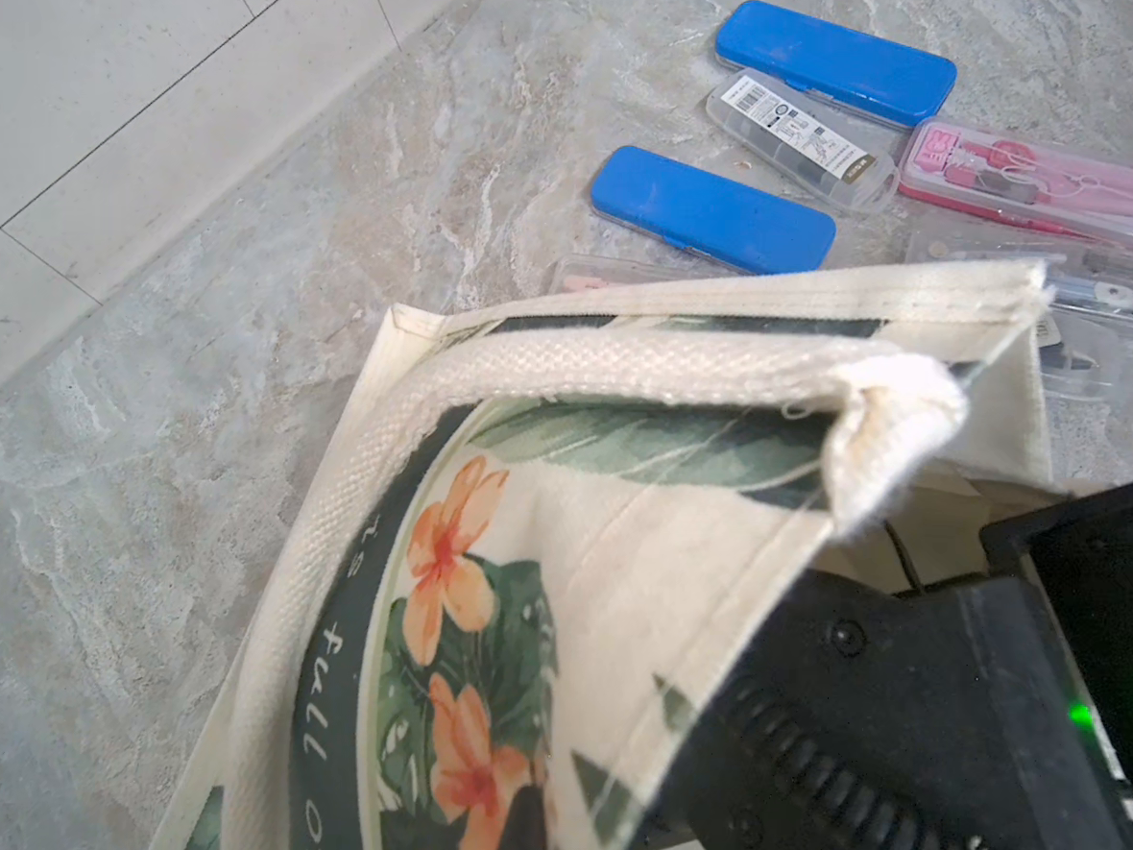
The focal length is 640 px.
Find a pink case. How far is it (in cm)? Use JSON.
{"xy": [986, 174], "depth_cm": 39.4}
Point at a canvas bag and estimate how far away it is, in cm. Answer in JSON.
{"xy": [602, 462], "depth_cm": 10.5}
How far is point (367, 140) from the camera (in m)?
0.52
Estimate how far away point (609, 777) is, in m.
0.07
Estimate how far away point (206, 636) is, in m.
0.39
